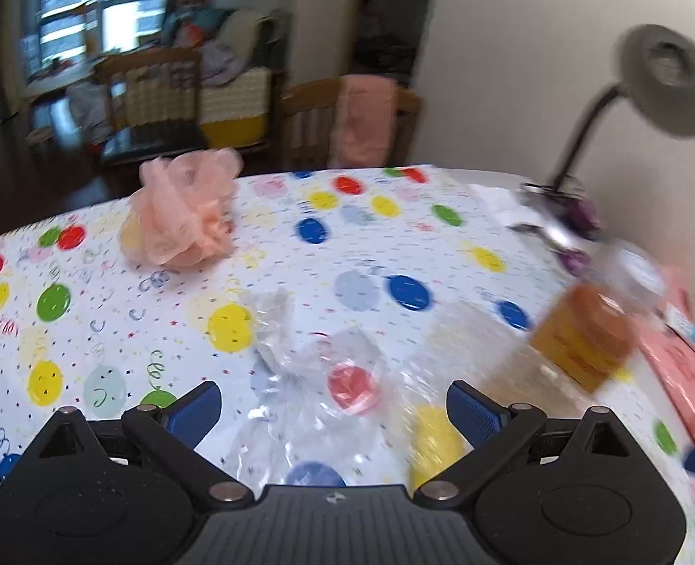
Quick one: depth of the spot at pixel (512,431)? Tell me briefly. The camera is 81 mm from the spot at pixel (512,431).
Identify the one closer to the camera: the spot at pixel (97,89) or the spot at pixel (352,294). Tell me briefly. Going with the spot at pixel (352,294).
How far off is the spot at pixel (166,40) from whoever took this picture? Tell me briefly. Depth: 2898 mm.
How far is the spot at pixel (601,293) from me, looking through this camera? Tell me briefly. About 161 mm.
